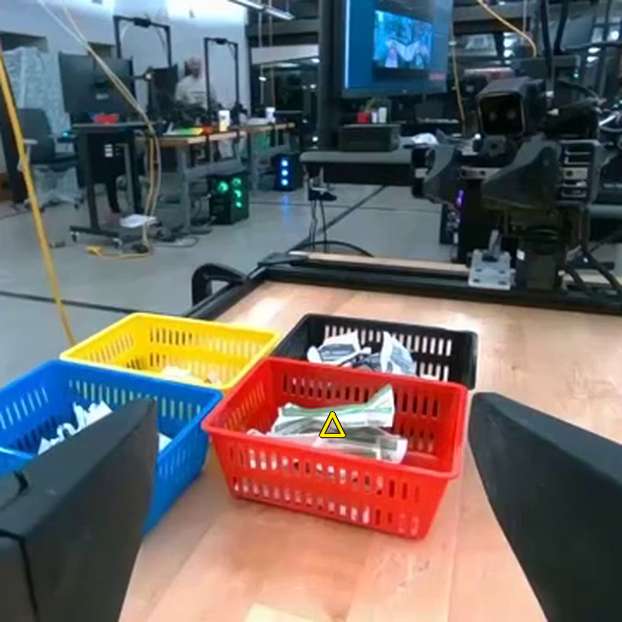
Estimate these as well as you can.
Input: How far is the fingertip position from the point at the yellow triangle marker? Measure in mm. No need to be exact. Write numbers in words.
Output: Two hundred sixty-two millimetres
